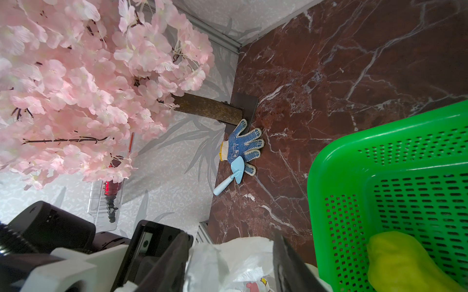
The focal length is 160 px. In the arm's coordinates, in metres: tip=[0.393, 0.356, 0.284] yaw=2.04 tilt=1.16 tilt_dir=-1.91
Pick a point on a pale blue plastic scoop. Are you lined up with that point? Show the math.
Pale blue plastic scoop: at (238, 165)
Spot straight below the gripper: (389, 215)
Offset right in the image ≈ -0.342 m
Offset up in the image ≈ 0.108 m
Image right, in the arm's axes = (cos(yaw), sin(yaw)) = (cos(2.04), sin(2.04)) = (-0.452, 0.892)
Image up, in the arm's axes = (-sin(yaw), cos(yaw)) = (-0.892, -0.452)
Move = offset right · image right + offset up · image up = -0.342 · (-0.452, 0.892) + 0.108 · (-0.892, -0.452) = (0.058, -0.354) m
Goal = tip + move = (0.393, 0.356) + (0.058, -0.354) = (0.451, 0.002) m
Length of the move = √(0.058² + (-0.354)²) = 0.359 m
Lined up (within 0.02 m)? 0.359 ≥ 0.02, so no
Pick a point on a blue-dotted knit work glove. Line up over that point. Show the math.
Blue-dotted knit work glove: at (244, 145)
Spot straight below the gripper: (389, 215)
Offset right in the image ≈ -0.315 m
Offset up in the image ≈ 0.168 m
Image right, in the arm's axes = (cos(yaw), sin(yaw)) = (cos(2.04), sin(2.04)) = (-0.452, 0.892)
Image up, in the arm's axes = (-sin(yaw), cos(yaw)) = (-0.892, -0.452)
Move = offset right · image right + offset up · image up = -0.315 · (-0.452, 0.892) + 0.168 · (-0.892, -0.452) = (-0.007, -0.357) m
Goal = tip + move = (0.393, 0.356) + (-0.007, -0.357) = (0.386, -0.001) m
Length of the move = √((-0.007)² + (-0.357)²) = 0.357 m
Lined up before moving (within 0.02 m)? 0.357 ≥ 0.02, so no
